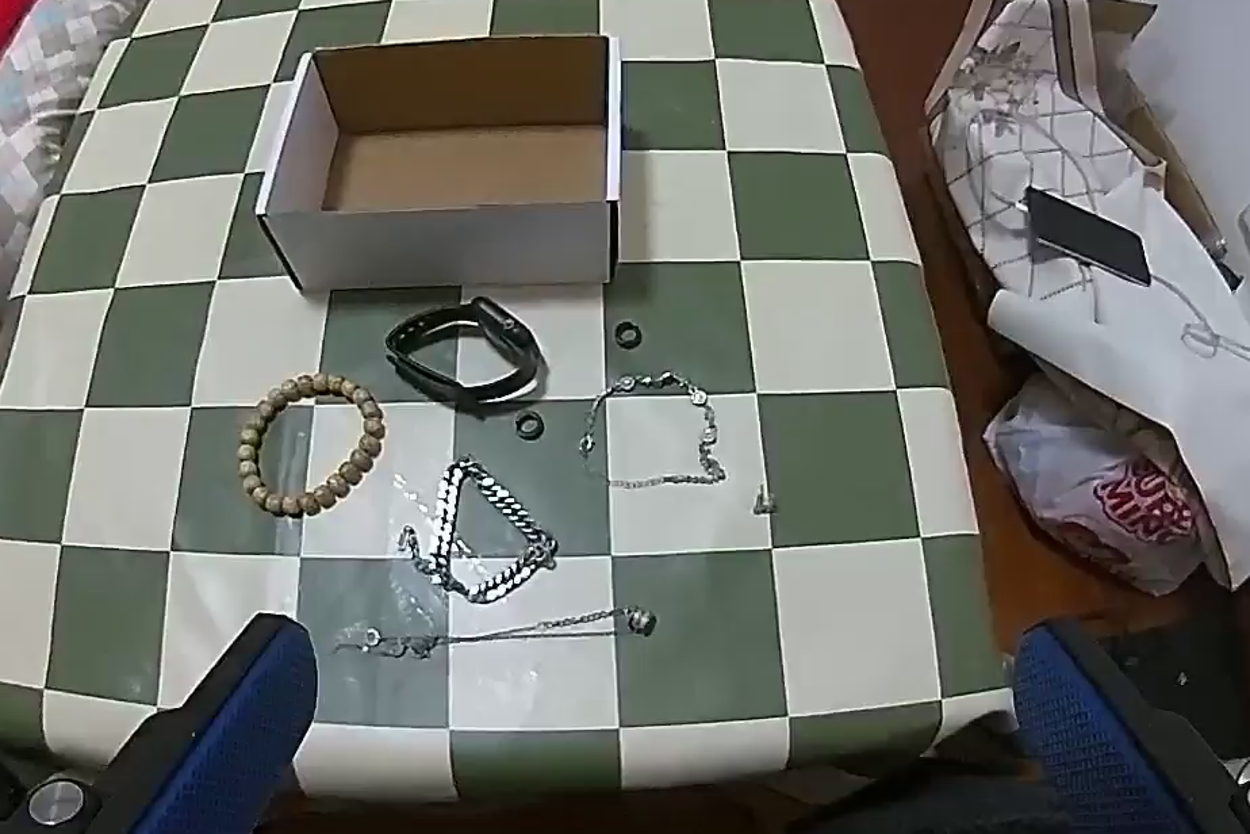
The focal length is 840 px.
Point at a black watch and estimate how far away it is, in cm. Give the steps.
Position in the image: (479, 314)
Edge pixels: (399, 373), (533, 338)
Apparent size = √((533 − 399)² + (373 − 338)²) = 138 px
Actual size ≈ 6.8 cm
Depth = focal length × actual size ÷ apparent size = 840 × 6.8 ÷ 138 = 41.4 cm
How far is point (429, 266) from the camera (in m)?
0.41
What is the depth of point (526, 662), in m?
0.35
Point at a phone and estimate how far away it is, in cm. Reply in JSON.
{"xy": [1058, 222], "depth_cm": 76.9}
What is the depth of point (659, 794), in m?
0.35
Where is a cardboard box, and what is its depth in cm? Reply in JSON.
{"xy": [456, 161], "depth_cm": 46.6}
